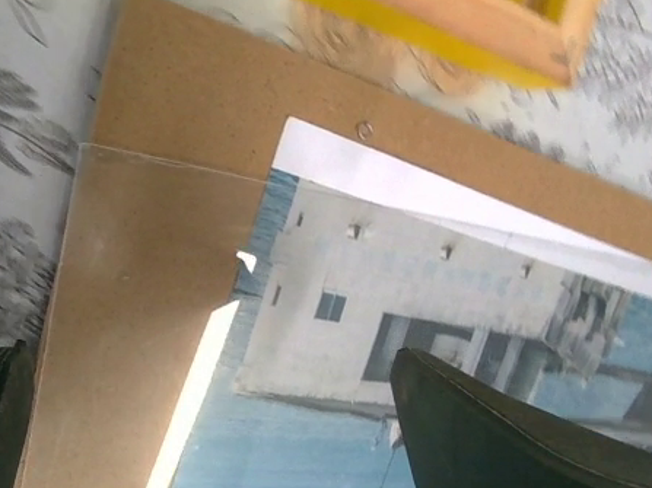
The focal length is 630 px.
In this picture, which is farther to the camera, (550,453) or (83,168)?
(83,168)

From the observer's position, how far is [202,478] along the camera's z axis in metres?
0.180

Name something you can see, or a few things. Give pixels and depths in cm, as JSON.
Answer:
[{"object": "plain brown backing board", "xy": [184, 82], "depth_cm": 15.2}]

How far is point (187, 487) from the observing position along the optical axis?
17.7cm

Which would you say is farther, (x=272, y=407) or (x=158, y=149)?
(x=272, y=407)

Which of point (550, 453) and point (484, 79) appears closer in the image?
point (550, 453)

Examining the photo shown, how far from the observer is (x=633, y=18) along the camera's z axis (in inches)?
9.74

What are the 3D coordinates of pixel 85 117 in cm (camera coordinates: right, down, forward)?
(-5.6, -3.0, 13.9)

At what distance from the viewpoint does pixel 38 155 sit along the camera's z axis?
0.135m

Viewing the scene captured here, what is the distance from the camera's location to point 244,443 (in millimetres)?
186

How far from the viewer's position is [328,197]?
0.605 ft

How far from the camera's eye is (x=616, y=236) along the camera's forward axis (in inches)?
10.65

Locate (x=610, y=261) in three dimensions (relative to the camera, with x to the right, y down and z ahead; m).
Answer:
(0.111, 0.008, 0.272)

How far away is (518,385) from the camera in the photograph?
257mm

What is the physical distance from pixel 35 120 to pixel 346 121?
0.085 meters

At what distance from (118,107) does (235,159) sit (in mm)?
34

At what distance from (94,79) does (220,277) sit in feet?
0.200

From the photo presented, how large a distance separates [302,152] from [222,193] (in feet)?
0.087
